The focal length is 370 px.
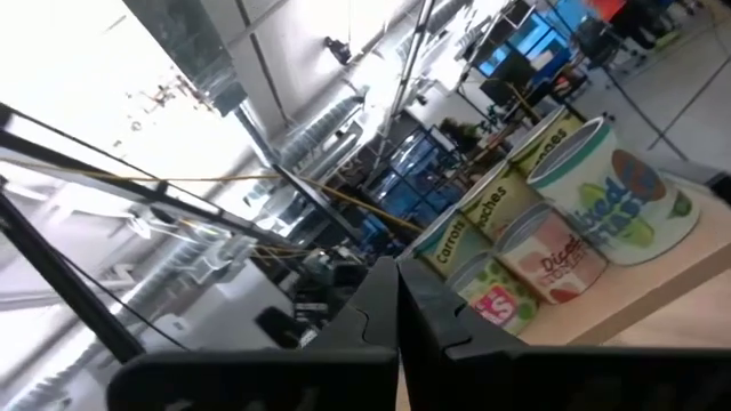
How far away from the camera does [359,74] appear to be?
4.70 meters

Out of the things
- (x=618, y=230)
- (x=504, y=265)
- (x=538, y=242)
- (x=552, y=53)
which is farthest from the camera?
(x=552, y=53)

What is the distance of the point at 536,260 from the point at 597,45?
198.43 inches

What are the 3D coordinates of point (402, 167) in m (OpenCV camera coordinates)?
(0.508, -0.513, 4.697)

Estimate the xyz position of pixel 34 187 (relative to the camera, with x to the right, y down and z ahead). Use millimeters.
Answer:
(-2211, -135, 2475)

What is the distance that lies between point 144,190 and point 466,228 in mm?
3137

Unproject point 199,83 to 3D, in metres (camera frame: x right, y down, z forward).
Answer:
(-1.137, -0.864, 2.569)

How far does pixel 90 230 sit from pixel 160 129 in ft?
4.09

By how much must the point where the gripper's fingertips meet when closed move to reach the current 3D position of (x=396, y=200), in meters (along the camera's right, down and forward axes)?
(0.423, -0.112, 4.569)

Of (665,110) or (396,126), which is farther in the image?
(396,126)

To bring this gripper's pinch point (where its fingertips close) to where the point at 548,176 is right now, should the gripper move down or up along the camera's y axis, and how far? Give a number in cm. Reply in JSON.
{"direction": "up", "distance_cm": 4.0}

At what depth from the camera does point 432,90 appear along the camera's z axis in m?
4.64

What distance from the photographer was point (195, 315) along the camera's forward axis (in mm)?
4394

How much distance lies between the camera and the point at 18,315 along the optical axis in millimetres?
3071

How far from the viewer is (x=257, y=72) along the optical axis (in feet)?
11.20

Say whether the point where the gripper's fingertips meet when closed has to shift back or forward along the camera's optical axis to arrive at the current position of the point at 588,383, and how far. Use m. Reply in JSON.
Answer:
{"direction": "back", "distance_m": 0.074}

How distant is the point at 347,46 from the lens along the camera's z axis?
4.07 meters

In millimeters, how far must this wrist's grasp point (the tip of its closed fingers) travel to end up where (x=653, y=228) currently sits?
208

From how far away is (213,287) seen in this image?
4429 millimetres

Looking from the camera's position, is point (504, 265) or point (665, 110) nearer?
point (504, 265)

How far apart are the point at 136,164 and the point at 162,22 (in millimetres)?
1414

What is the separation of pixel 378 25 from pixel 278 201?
2.41 m

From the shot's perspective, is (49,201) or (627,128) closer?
(49,201)

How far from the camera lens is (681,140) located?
2677 millimetres

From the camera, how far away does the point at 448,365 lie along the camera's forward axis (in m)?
0.06

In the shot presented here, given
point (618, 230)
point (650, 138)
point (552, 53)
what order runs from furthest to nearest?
1. point (552, 53)
2. point (650, 138)
3. point (618, 230)

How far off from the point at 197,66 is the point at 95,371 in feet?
11.25
